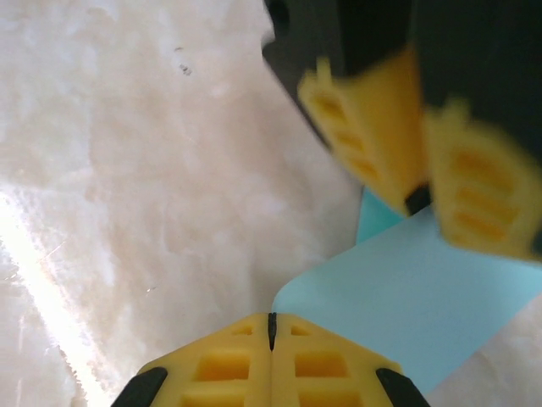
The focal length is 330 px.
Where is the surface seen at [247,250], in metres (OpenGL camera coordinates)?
(-0.010, -0.018, -0.142)

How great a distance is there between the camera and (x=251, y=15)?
0.155m

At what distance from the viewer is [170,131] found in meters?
0.141

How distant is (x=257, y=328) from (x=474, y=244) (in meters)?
0.056

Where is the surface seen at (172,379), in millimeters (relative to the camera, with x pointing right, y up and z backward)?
(-18, -32, -61)

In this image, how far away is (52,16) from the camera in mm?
135

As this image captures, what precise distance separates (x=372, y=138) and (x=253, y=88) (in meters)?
0.092

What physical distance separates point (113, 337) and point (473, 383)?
0.546 ft

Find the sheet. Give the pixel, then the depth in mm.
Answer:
(423,298), 153 mm

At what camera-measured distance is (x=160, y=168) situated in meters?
0.138

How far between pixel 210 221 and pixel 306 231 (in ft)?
0.140

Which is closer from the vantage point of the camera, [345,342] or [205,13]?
[345,342]

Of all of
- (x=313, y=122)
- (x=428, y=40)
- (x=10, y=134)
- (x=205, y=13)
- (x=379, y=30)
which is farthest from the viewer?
(x=205, y=13)

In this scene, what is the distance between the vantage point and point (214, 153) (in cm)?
14.4

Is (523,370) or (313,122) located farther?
(523,370)

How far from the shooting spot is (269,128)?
0.151 m

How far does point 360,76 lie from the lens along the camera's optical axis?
6.2 centimetres

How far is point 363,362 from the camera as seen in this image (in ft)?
0.215
